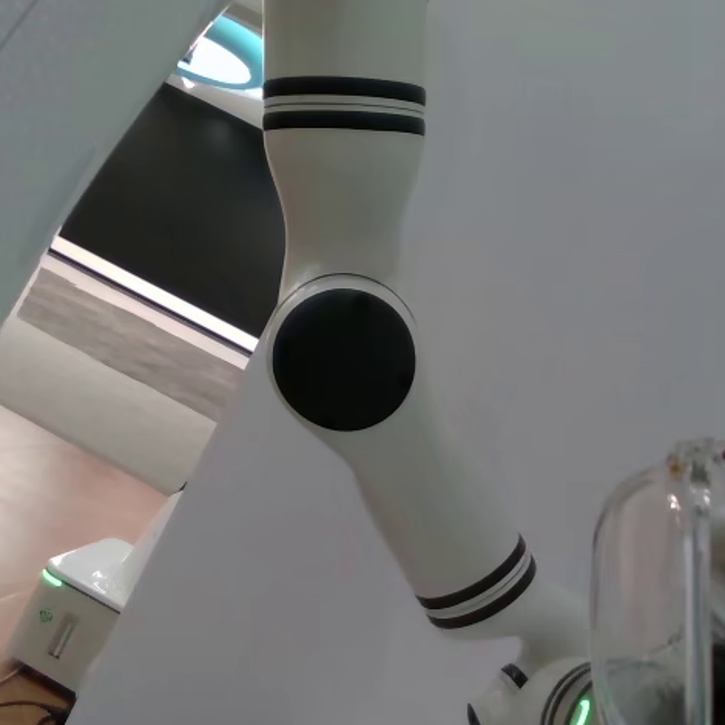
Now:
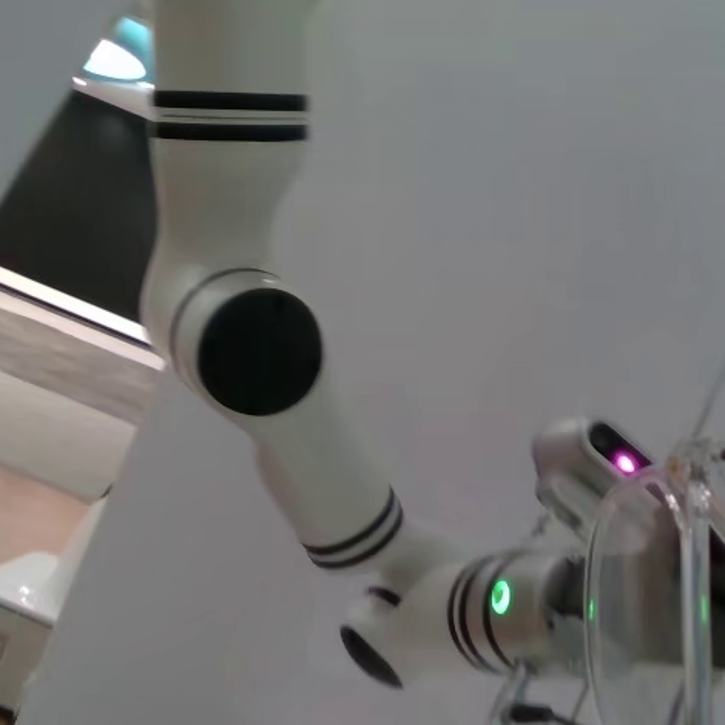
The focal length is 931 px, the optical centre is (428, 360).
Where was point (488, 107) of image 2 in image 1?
[596, 126]
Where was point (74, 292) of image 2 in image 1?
[170, 288]
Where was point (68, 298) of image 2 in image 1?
[163, 293]
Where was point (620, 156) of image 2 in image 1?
out of view
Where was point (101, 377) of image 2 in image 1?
[188, 372]
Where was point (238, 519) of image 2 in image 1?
[308, 526]
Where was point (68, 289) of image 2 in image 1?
[164, 284]
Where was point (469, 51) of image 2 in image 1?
[582, 68]
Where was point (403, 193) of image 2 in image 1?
[501, 209]
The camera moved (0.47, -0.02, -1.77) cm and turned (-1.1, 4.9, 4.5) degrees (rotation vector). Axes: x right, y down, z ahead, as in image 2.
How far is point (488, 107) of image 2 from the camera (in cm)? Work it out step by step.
Match in image 1: (596, 126)
Lens distortion: small
Without the rotation = (596, 126) rotated by (1.1, -4.9, -4.5) degrees = (496, 100)
Disparity in x = 496 - 488 = 8 px, too small to triangulate
Depth by eye ≈ 70.9 cm
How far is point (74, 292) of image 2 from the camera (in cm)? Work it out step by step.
Match in image 1: (170, 288)
Lens distortion: small
Without the rotation = (170, 288) rotated by (1.1, -4.9, -4.5) degrees = (76, 292)
Disparity in x = 76 - 74 = 2 px, too small to triangulate
Depth by eye ≈ 433.4 cm
